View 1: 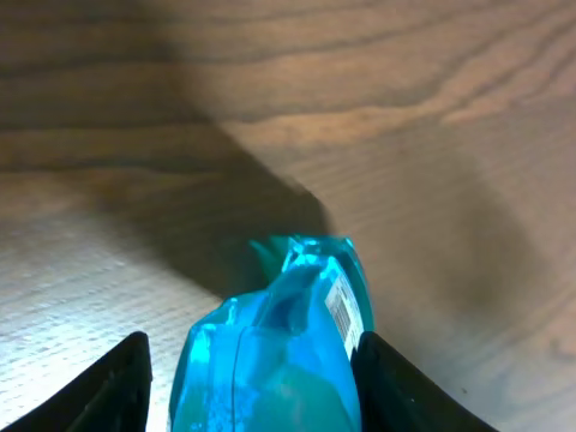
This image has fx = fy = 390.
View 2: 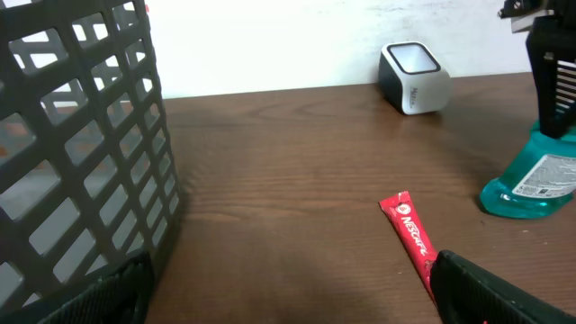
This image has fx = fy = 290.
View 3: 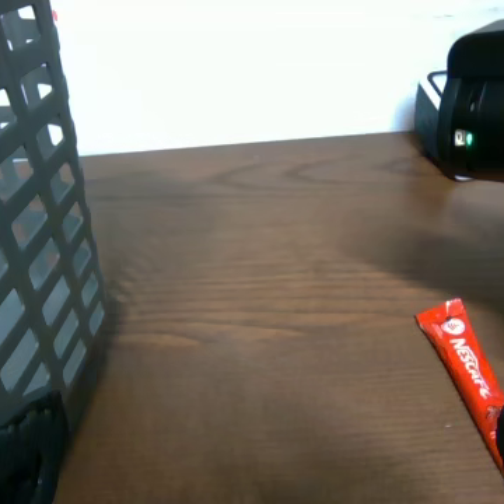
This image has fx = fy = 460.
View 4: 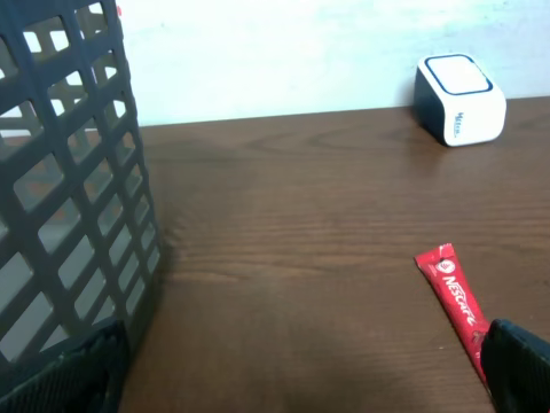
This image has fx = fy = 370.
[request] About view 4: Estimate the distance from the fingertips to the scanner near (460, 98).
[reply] 44.3 centimetres.
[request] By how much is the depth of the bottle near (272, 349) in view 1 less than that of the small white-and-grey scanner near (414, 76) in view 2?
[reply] 37.5 centimetres.
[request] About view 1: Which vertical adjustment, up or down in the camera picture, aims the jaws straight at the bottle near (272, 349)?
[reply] Up.
